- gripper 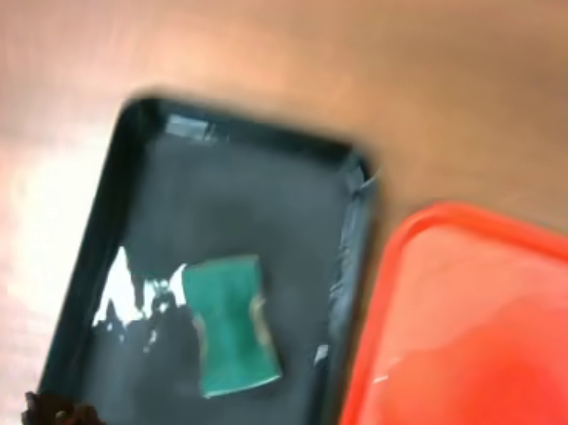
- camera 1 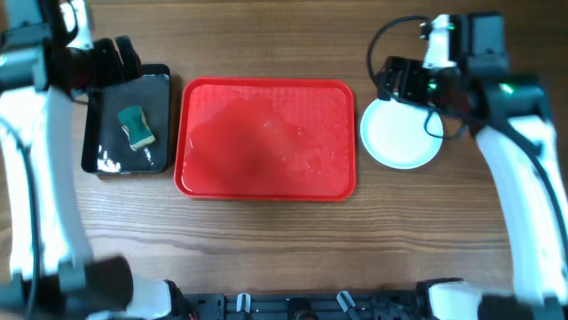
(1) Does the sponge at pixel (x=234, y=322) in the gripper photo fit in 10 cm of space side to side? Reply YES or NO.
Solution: YES.
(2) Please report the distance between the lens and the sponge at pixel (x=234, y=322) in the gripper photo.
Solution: Around 35.6 cm.
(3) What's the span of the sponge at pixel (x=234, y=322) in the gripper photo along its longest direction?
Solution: Around 9.6 cm.
